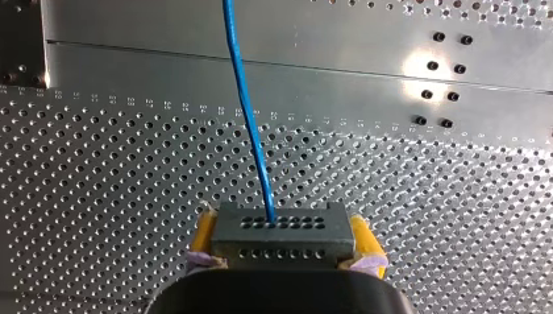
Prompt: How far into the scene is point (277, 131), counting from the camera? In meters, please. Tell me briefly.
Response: Around 0.456 m.

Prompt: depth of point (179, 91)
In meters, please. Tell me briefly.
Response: Roughly 0.443 m from the viewpoint.

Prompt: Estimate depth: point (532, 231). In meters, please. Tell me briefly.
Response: Roughly 0.493 m from the viewpoint.

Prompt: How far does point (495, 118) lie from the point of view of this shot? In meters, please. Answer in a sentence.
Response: That's 0.452 m.

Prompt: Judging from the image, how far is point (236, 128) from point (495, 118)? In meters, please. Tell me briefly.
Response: Just about 0.295 m.

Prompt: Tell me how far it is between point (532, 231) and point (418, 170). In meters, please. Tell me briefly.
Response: Around 0.172 m, point to point.

